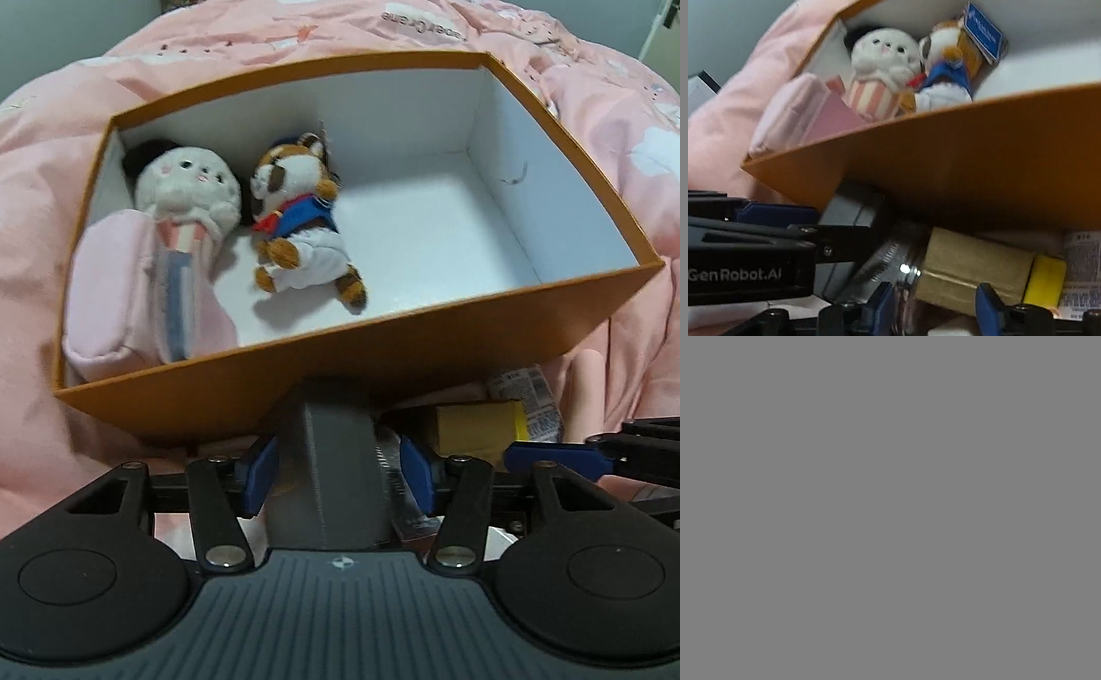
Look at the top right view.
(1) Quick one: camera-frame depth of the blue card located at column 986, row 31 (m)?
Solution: About 0.303 m
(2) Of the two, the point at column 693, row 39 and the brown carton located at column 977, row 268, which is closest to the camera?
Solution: The brown carton located at column 977, row 268
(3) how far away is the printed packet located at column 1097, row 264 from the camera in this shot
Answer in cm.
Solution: About 16.7 cm
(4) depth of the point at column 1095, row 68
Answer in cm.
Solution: About 23.9 cm
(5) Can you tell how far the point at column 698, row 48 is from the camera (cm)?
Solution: About 116.5 cm
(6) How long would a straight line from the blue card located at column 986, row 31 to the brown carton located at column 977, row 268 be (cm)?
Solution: About 23.3 cm
